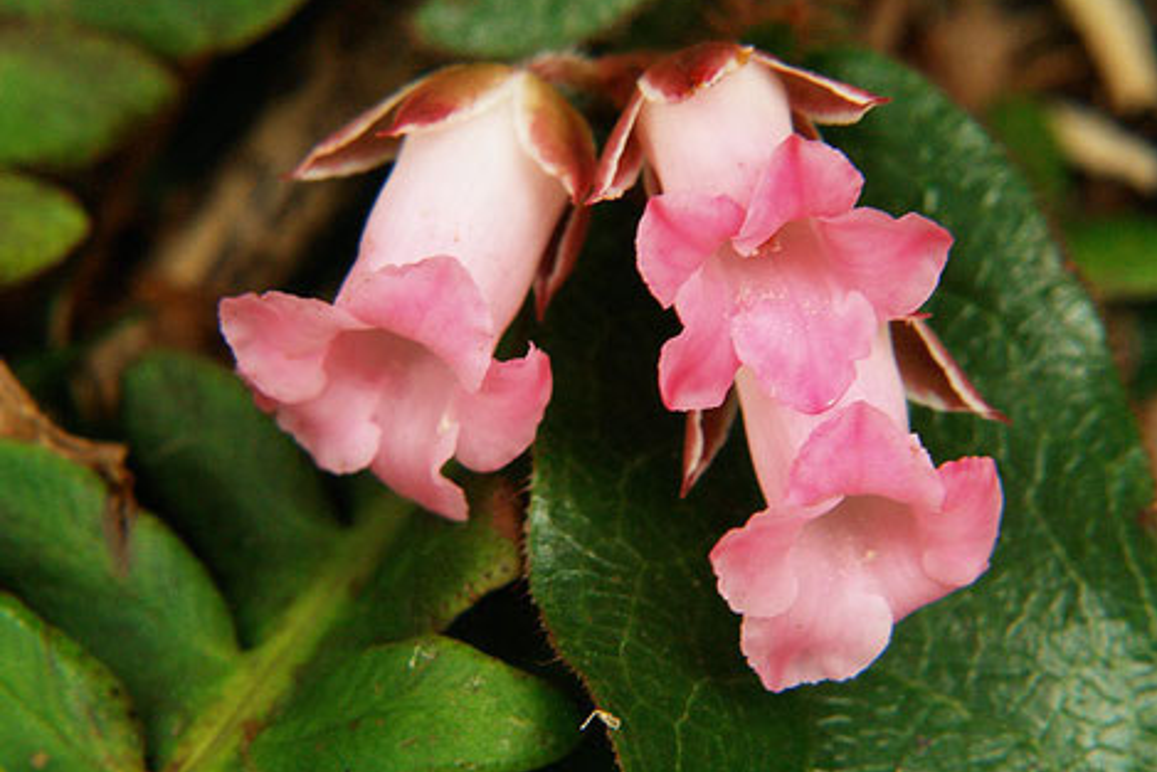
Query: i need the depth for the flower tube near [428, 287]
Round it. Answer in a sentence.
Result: From the lens, the flower tube near [428, 287] is about 8 cm away.
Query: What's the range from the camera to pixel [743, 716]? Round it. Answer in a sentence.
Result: Pixel [743, 716] sits 8 cm from the camera.
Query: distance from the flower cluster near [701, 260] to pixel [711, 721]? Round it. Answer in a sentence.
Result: The segment joining the flower cluster near [701, 260] and pixel [711, 721] has a length of 2 cm.
